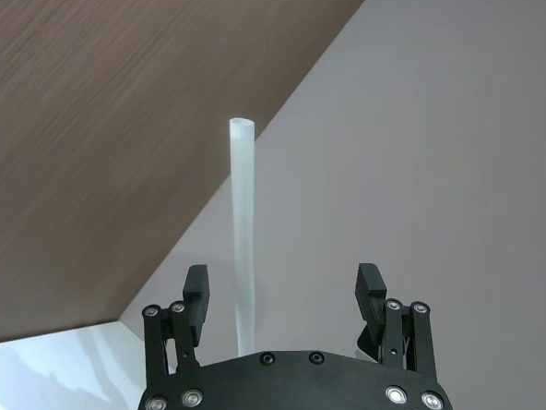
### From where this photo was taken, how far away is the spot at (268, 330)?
The range from the camera to the spot at (268, 330) is 29.6 inches.

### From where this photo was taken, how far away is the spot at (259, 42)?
The range from the camera to the spot at (259, 42) is 23.0 inches.

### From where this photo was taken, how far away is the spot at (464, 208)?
The range from the camera to the spot at (464, 208) is 28.7 inches.

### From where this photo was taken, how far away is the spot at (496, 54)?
The range from the camera to the spot at (496, 54) is 30.6 inches.

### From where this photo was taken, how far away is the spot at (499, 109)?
The range from the camera to the spot at (499, 109) is 29.7 inches.

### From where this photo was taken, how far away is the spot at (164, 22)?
The range from the camera to the spot at (164, 22) is 15.5 inches.

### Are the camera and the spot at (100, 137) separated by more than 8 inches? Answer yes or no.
Yes.

